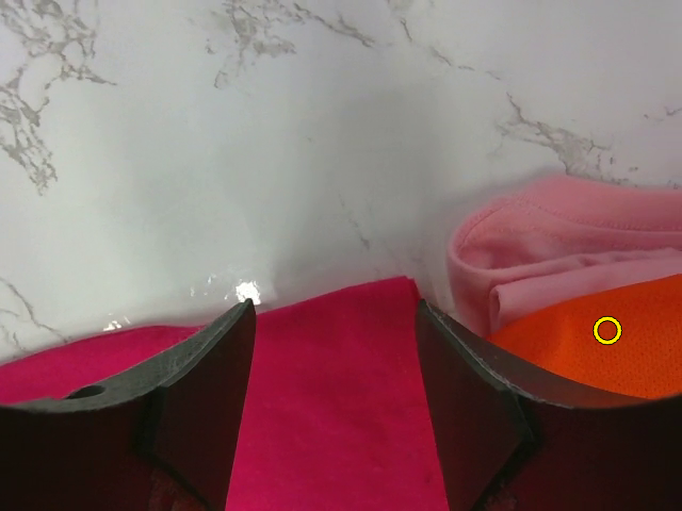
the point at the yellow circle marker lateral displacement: Right by 3.1 inches
